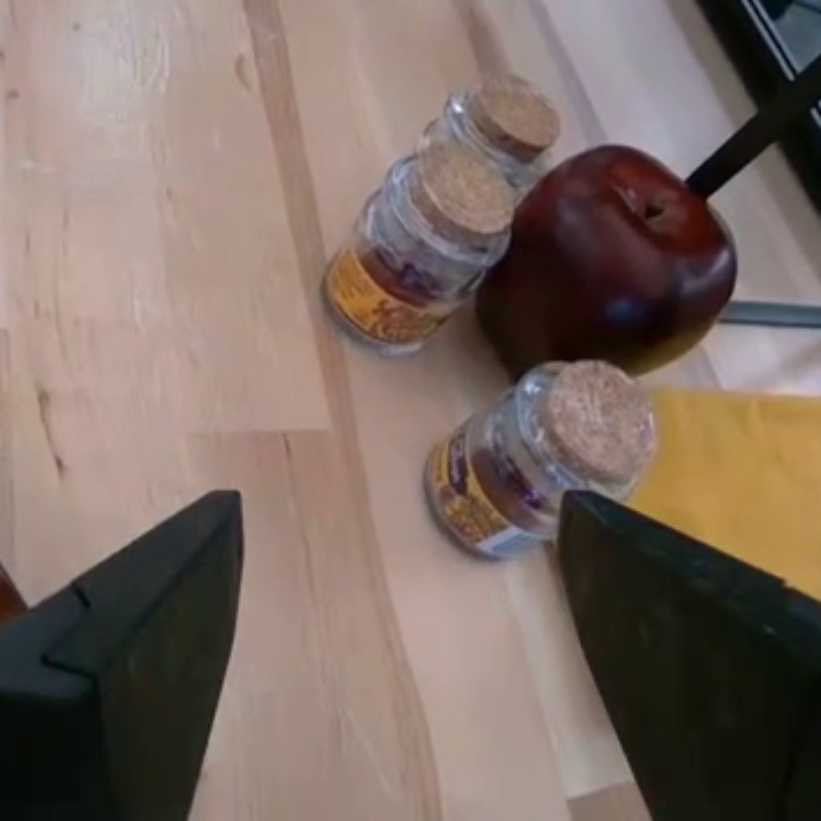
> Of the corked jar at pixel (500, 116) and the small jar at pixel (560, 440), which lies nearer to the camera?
small jar
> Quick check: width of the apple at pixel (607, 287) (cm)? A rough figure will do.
8
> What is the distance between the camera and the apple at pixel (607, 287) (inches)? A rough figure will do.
8
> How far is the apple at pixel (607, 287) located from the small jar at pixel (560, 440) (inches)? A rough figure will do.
2
